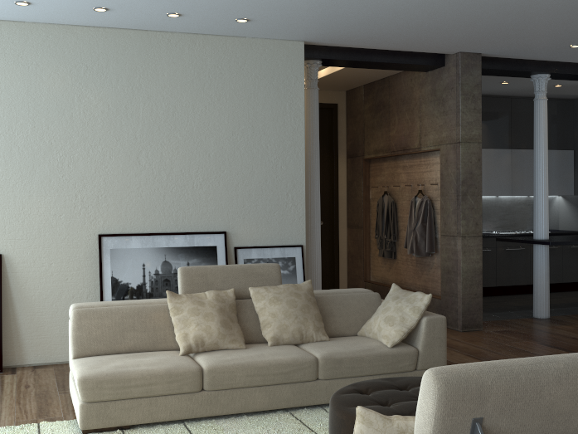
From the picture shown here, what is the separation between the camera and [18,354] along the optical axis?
6.38 meters

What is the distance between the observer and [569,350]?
6.91 m

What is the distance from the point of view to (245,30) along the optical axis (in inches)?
266

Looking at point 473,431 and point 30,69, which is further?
point 30,69

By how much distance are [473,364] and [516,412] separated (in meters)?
0.20

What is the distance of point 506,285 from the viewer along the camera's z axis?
10831 millimetres

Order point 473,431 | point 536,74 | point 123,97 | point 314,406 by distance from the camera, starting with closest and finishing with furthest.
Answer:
point 473,431 → point 314,406 → point 123,97 → point 536,74

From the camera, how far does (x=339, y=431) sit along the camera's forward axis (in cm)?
377

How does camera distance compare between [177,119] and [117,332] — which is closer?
[117,332]

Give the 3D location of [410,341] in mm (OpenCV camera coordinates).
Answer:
(886, 904, 5361)

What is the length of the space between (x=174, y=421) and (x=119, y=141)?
2.88 m

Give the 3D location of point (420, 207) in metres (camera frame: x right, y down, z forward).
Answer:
(1.54, -0.12, 8.67)

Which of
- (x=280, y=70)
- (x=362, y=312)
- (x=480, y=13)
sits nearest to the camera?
(x=362, y=312)

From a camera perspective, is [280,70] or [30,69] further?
[280,70]

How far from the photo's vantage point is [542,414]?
2.20 m

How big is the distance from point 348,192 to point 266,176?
359 cm

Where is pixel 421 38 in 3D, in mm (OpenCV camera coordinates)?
(1297, -1743, 7183)

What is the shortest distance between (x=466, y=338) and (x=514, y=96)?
5200 mm

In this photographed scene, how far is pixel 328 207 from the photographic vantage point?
34.9 feet

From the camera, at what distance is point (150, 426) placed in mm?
4602

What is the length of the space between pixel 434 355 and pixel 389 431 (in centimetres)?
313

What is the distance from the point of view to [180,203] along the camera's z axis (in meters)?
6.85

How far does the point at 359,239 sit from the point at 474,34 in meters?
3.91
